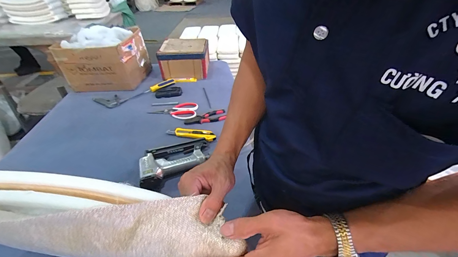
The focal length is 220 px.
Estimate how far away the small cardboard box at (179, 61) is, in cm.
104.6
